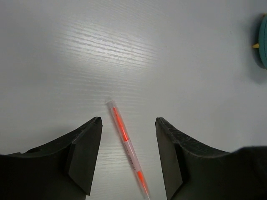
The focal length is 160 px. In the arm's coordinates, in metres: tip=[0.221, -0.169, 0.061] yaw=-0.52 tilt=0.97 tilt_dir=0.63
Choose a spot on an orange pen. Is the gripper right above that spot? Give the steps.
Orange pen: at (125, 143)
Spot straight below the gripper: (107, 114)
Gap right in the image ≈ 0.024 m
Gap up in the image ≈ -0.039 m
Image right, in the arm's axes = (cos(yaw), sin(yaw)) = (cos(-0.52), sin(-0.52)) = (0.868, -0.497)
Image up, in the arm's axes = (-sin(yaw), cos(yaw)) = (0.497, 0.868)
Move = gap right · image right + gap up · image up = 0.024 · (0.868, -0.497) + (-0.039) · (0.497, 0.868) = (0.001, -0.046) m
New position = tip + move = (0.221, -0.169) + (0.001, -0.046) = (0.222, -0.215) m
Distance to move = √(0.001² + (-0.046)²) = 0.046 m
Lined up (within 0.02 m)? 0.046 ≥ 0.02, so no
